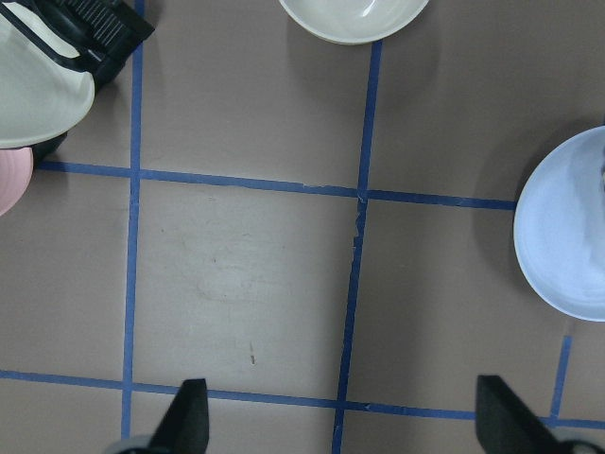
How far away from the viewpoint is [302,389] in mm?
494

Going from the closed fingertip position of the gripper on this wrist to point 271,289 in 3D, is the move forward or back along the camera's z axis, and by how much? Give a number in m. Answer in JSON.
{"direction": "forward", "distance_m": 0.318}

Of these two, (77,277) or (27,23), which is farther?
(77,277)

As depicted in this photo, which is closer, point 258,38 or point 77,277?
point 258,38

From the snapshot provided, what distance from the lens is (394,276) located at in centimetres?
47.5

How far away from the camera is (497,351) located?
0.486m

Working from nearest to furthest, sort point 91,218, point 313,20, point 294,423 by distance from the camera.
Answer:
1. point 313,20
2. point 91,218
3. point 294,423

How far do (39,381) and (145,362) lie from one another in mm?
125

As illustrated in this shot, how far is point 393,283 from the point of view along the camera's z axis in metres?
0.476

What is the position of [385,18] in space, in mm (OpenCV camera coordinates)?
(75, -198, 412)

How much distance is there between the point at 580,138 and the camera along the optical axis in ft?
1.405

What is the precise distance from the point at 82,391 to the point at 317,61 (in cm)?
44.5

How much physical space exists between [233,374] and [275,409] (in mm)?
62

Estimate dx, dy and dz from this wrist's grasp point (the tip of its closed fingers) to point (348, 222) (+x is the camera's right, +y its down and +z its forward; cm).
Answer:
(3.4, -6.4, 30.7)

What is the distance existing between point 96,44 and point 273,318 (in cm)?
32.8

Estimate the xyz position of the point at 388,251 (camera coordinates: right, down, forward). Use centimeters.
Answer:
(9.0, 2.4, 47.1)

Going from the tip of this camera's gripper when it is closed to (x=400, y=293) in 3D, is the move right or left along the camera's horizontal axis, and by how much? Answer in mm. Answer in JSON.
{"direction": "right", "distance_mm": 91}

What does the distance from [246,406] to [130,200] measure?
261mm

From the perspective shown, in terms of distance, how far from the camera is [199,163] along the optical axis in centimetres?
46.0

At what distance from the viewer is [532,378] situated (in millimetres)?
490

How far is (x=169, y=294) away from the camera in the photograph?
1.575 ft

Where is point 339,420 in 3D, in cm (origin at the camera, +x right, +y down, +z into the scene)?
(4.0, 21.8, 49.9)

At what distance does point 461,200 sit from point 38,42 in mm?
424

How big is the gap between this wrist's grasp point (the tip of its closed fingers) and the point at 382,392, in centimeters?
36.5

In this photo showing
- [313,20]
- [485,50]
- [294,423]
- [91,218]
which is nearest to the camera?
[313,20]

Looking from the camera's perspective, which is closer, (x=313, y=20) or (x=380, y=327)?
(x=313, y=20)

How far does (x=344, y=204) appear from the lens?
1.523 feet
